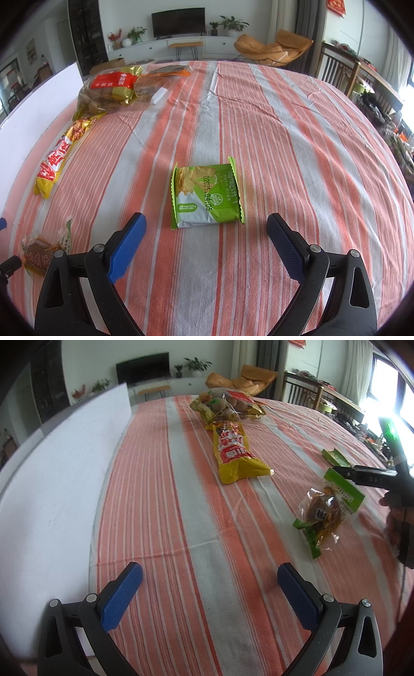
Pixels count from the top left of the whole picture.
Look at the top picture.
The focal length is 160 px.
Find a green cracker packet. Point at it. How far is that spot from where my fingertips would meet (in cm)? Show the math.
Where the fingertips would meet: at (206, 215), depth ~ 12.9 cm
Green cracker packet: at (205, 192), depth ~ 11.9 cm
Ahead = object depth - fingertip depth = 11.9 - 12.9 = -1.0 cm
Right of the fingertips ~ -0.1 cm
Down from the fingertips ~ -2.1 cm
Distance = sqrt(ahead**2 + right**2 + down**2) = sqrt((-1.0)**2 + (-0.1)**2 + (-2.1)**2) = 2.3 cm
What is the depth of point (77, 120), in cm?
18.5
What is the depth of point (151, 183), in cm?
13.5
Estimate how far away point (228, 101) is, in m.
0.217
